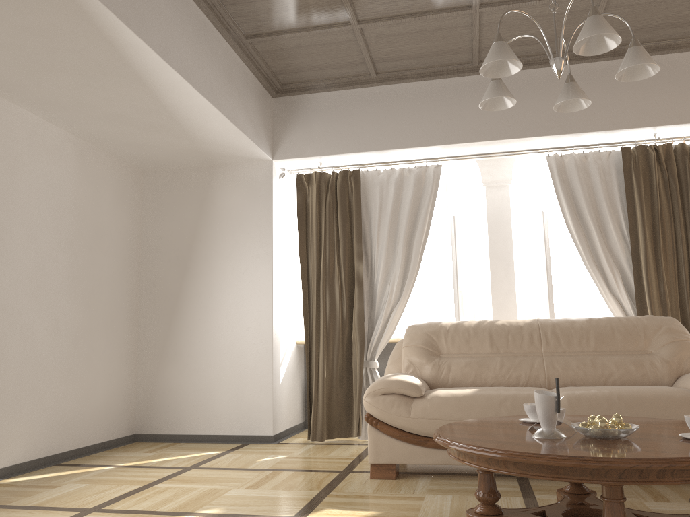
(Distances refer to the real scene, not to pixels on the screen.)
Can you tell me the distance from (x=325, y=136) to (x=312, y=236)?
0.83m

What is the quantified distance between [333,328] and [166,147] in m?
1.94

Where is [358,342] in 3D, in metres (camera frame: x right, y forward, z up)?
(0.10, 4.75, -0.67)

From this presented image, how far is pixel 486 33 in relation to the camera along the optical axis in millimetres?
4206

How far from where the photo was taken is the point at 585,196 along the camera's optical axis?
4.59 meters

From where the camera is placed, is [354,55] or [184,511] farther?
[354,55]

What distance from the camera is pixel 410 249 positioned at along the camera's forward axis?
16.1 ft

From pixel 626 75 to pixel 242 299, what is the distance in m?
3.32

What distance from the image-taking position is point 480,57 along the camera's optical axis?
456 cm

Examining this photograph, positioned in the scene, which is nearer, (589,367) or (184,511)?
(184,511)

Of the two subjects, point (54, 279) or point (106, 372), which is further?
point (106, 372)

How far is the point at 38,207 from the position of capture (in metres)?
3.97

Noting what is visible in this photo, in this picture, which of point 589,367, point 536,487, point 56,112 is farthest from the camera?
point 56,112

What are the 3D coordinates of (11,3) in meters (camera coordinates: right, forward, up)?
(-1.51, 2.71, 1.16)

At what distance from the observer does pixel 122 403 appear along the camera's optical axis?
4.79 metres

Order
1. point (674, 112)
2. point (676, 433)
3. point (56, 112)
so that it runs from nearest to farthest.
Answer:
1. point (676, 433)
2. point (56, 112)
3. point (674, 112)

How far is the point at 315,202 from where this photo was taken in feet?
16.3

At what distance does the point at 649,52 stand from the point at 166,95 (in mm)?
3490

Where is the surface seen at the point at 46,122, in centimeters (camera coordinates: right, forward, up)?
(-204, 408, 93)

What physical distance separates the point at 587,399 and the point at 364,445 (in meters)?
1.88

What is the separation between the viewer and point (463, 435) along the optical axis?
7.33ft

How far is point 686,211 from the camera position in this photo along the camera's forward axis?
4387 millimetres

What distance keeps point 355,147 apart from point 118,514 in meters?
3.20
